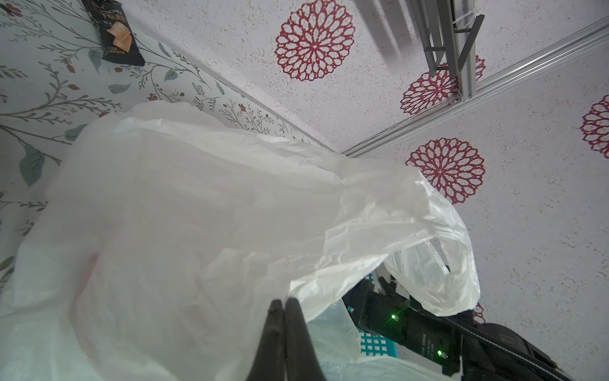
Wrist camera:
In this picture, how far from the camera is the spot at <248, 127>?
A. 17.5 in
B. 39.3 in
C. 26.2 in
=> A
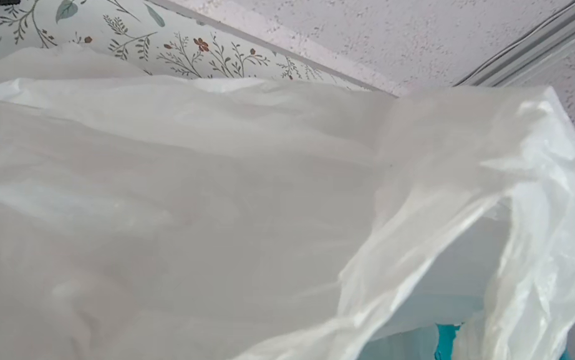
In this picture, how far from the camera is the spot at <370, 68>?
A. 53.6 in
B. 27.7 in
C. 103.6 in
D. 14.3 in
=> B
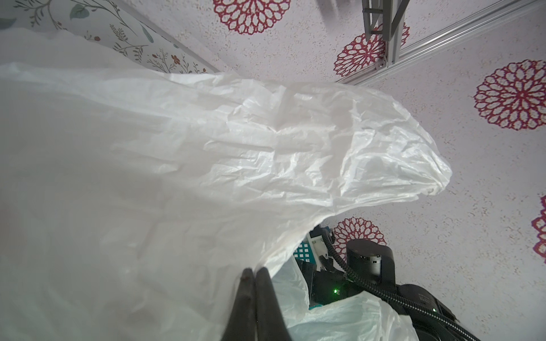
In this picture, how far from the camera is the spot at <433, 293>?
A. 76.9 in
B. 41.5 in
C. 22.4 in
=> C
